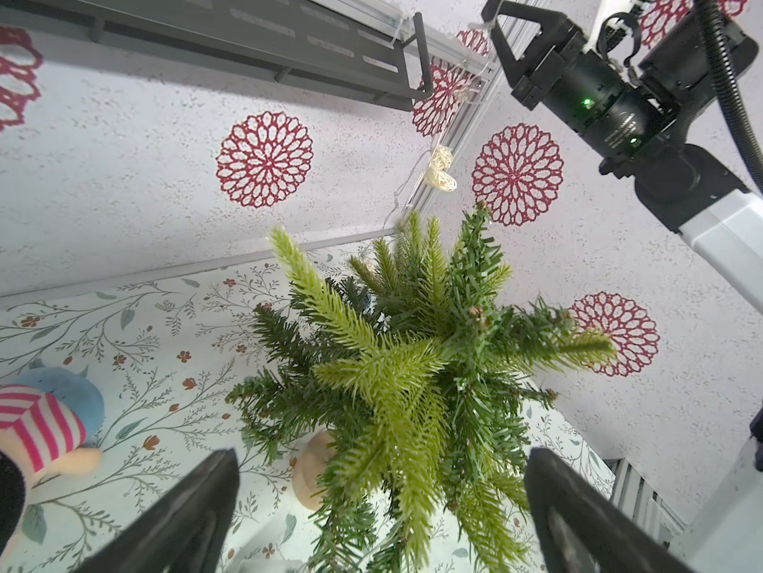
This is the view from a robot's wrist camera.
- From the wrist camera view, is the plush toy @ [23, 430] on the gripper's left side? Yes or no?
- yes
- If the gripper moves 4 in in the direction it points, is it still short of the plush toy @ [23, 430], or not? Yes or no?
- yes
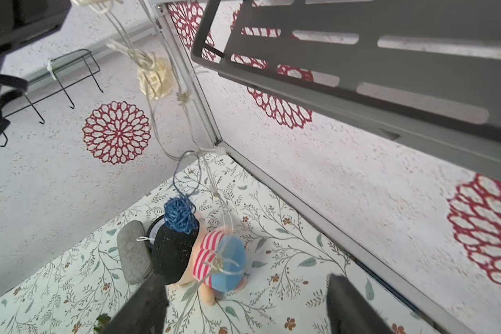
- From the wrist camera view, is the plush doll @ [196, 253] on the gripper's left side? Yes or no?
- yes
- If the gripper moves 20 in in the direction it points, is it still short of the plush doll @ [196, 253], or not? Yes or no?
- no
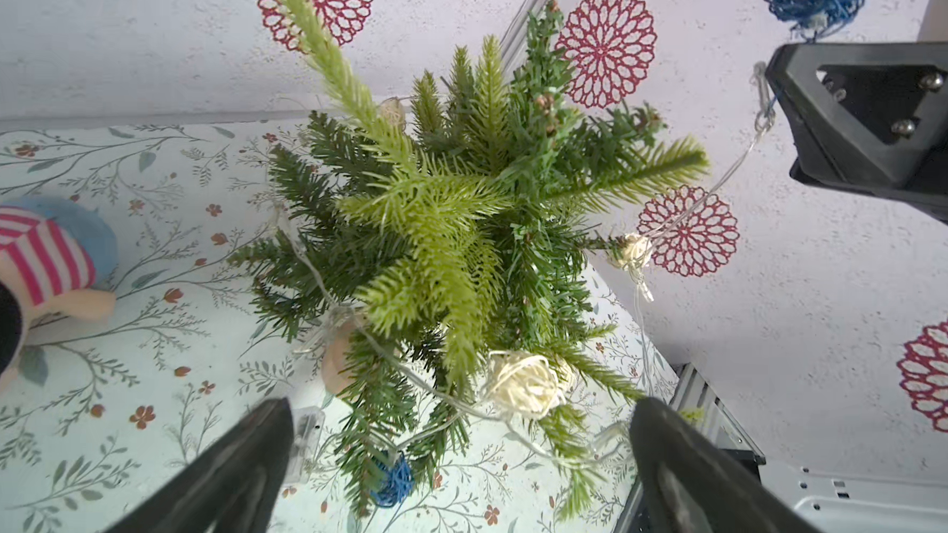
- From the wrist camera view, is the doll @ [49, 244] on the gripper's left side? Yes or no?
- yes
- If the gripper moves 4 in in the direction it points, is it still short of the doll @ [49, 244], or not? Yes or no?
- yes
